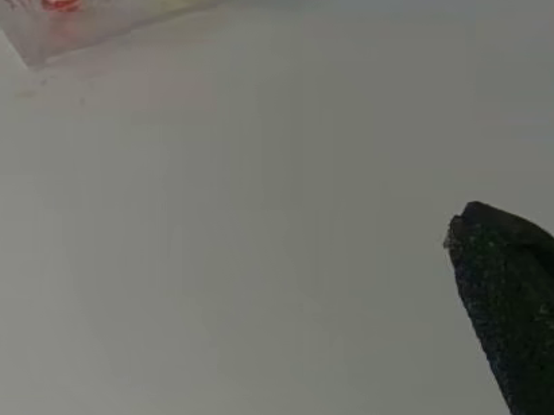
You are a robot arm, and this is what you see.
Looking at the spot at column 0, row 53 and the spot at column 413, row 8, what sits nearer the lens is the spot at column 0, row 53.
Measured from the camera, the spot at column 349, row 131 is 17.8 in away.
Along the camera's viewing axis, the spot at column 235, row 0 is 19.2 in out.
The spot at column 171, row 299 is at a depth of 14.5 in.
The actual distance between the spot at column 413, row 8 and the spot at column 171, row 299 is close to 9.4 in.
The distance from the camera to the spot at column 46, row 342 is 13.4 in.
